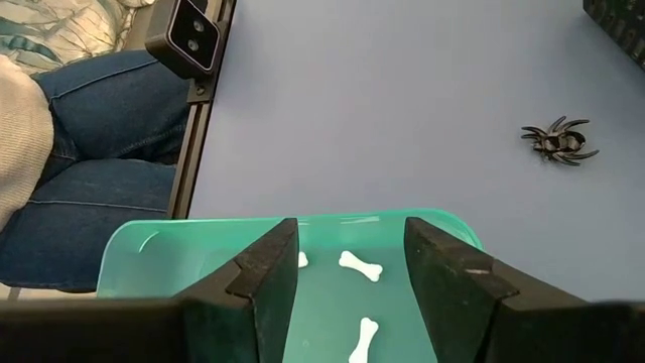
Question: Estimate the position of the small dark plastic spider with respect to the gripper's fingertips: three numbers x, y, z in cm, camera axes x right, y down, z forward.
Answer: (11.6, -3.9, 6.3)

